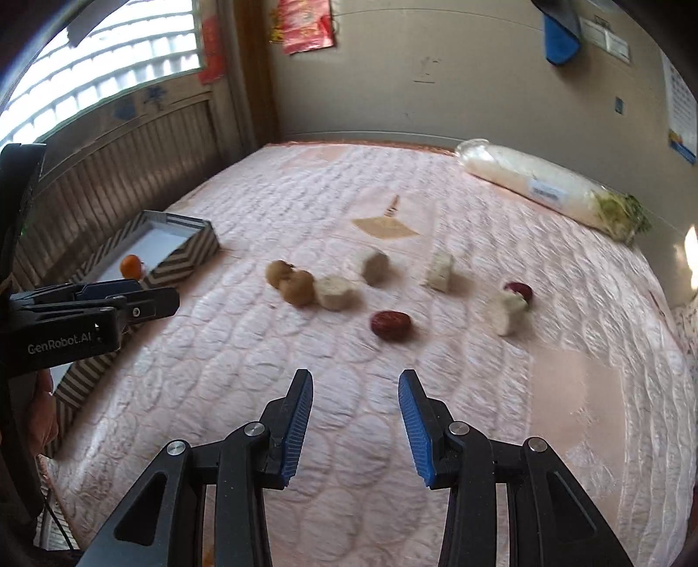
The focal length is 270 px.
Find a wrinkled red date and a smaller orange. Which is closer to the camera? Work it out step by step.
Wrinkled red date: pixel (391, 326), depth ≈ 17.7 cm
Smaller orange: pixel (131, 268), depth ≈ 24.3 cm
Comparison: 17.7 < 24.3
Closer: wrinkled red date
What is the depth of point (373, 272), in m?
0.215
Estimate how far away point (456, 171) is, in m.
0.387
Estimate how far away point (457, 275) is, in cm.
22.2
